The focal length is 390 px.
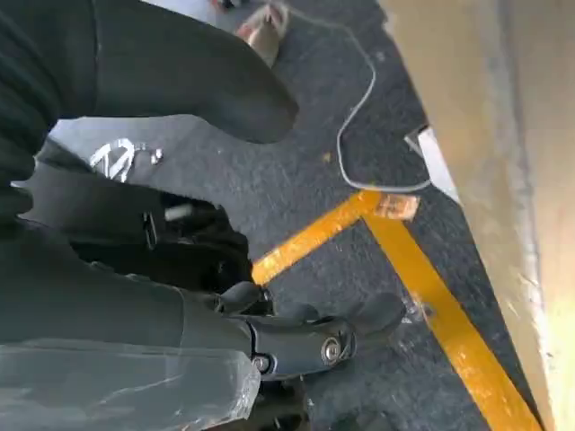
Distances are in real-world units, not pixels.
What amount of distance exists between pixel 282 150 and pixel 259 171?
0.079m

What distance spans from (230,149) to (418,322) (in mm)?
706

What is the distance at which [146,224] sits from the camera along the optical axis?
353mm

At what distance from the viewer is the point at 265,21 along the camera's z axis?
1134 millimetres

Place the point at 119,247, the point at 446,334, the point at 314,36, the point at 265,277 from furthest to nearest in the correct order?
the point at 314,36 > the point at 265,277 > the point at 446,334 > the point at 119,247

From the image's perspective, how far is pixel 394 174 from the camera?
0.736 metres

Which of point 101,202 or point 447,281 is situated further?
point 447,281

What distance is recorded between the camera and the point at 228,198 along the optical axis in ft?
3.260

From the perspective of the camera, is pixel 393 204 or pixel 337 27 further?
pixel 337 27

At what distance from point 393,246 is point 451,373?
22.4 centimetres

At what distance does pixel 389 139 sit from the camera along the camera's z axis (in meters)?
0.781

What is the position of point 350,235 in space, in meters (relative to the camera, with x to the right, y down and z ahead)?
(0.121, 0.039, 0.736)

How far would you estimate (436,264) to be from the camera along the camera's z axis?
62.2 cm

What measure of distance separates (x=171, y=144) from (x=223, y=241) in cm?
99.3

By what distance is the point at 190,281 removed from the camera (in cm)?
37.3

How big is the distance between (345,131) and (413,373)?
52.0 cm

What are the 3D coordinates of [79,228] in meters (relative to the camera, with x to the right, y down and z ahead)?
(-0.167, 0.011, 0.317)

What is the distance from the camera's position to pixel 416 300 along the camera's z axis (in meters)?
0.614

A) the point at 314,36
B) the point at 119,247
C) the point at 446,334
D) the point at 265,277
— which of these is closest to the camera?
the point at 119,247

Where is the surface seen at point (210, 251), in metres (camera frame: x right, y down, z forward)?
(-0.073, 0.035, 0.377)

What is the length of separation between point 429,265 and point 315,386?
0.273 metres

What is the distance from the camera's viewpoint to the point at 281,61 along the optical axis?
3.751ft

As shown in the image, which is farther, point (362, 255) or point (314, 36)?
point (314, 36)
